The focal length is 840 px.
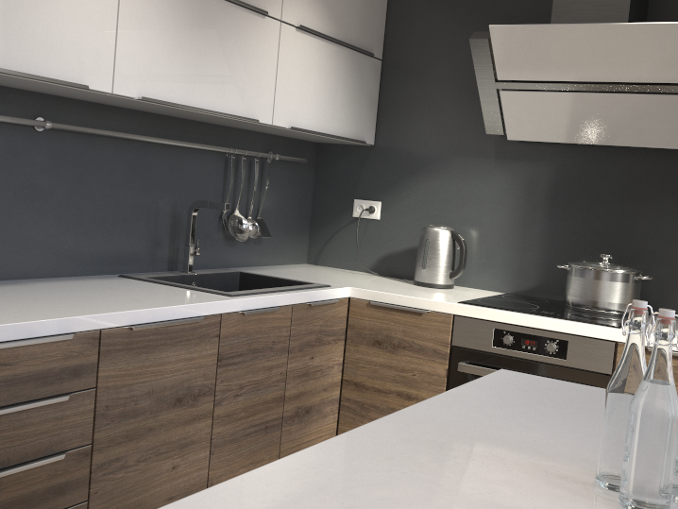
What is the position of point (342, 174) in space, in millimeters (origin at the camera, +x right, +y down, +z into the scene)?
(16, -387, 4036)

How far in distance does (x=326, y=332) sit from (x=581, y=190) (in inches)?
48.0

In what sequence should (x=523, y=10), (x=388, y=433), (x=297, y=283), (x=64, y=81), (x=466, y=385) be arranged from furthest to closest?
1. (x=523, y=10)
2. (x=297, y=283)
3. (x=64, y=81)
4. (x=466, y=385)
5. (x=388, y=433)

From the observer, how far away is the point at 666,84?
9.97 ft

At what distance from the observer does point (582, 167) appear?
11.3 ft

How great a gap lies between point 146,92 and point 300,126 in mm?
877

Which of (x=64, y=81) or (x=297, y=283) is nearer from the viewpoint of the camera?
(x=64, y=81)

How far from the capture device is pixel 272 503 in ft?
3.32

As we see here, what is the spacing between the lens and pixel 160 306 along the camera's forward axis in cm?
243

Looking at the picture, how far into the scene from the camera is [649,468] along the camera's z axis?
3.50 feet

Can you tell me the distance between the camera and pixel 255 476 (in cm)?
110

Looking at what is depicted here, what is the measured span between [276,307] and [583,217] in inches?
54.6

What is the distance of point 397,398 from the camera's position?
324 cm

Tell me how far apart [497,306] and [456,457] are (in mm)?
1882

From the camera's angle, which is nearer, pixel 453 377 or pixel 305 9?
pixel 453 377

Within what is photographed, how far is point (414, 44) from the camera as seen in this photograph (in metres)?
3.83

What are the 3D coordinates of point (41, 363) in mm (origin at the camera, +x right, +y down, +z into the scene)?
(-726, 265, 2063)

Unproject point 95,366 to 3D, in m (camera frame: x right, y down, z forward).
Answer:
(-0.64, 0.30, 2.22)

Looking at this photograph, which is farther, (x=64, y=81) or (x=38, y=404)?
(x=64, y=81)

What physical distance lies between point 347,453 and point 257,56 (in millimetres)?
2159

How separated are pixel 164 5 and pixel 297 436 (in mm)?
1591

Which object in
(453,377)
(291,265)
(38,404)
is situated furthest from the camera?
(291,265)

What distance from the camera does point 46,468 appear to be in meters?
2.12
